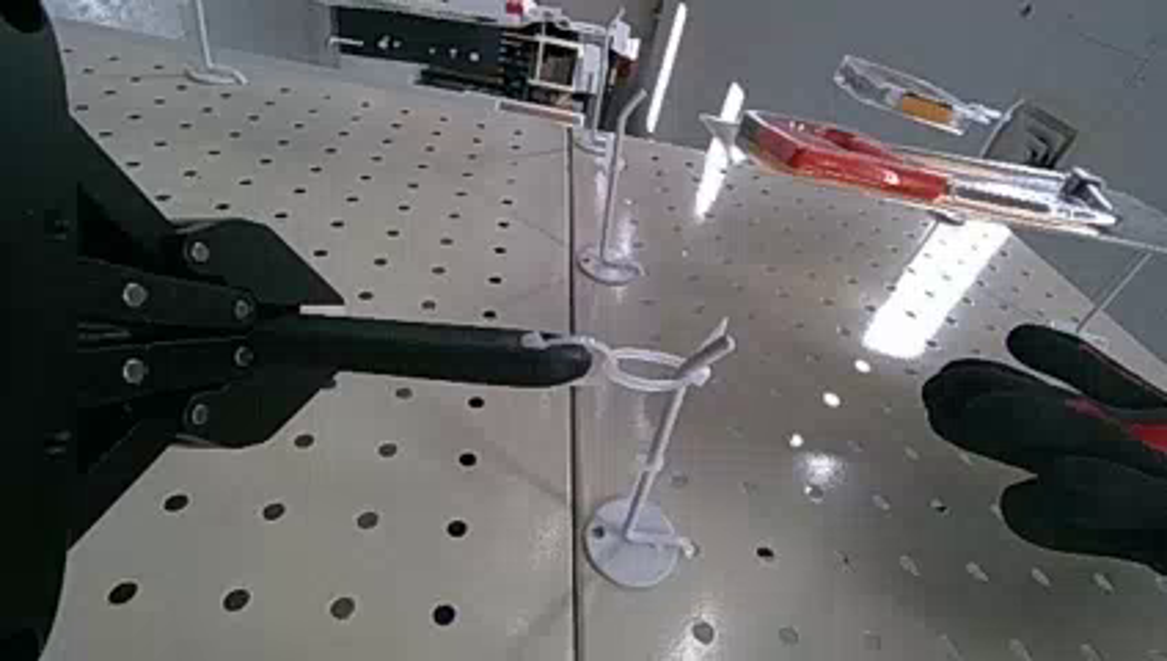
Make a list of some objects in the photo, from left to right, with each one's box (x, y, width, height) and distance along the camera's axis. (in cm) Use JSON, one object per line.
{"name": "white plastic stand", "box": [187, 0, 61, 85], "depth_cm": 42.9}
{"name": "white plastic stand", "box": [578, 88, 69, 198], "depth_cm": 33.8}
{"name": "white plastic stand", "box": [586, 319, 149, 270], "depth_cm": 20.4}
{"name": "clear plastic case", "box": [834, 55, 168, 80], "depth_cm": 42.4}

